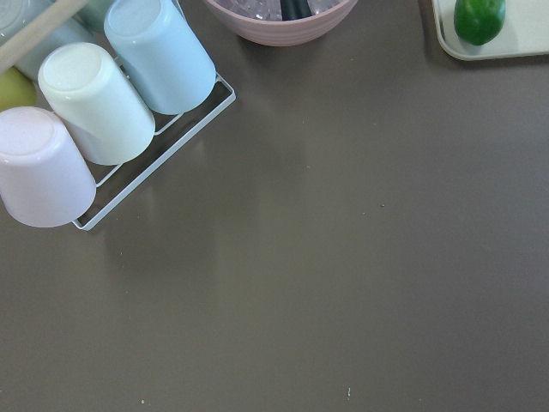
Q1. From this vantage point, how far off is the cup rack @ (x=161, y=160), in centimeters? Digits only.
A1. 44.6

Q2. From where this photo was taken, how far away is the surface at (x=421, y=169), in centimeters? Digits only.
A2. 43.4

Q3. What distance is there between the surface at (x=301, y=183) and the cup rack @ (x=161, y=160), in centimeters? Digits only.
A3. 15.8

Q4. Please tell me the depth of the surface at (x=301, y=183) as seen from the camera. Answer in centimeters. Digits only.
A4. 43.7

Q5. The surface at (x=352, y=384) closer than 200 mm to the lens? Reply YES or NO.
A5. NO

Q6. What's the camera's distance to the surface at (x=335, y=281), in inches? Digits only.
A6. 16.4

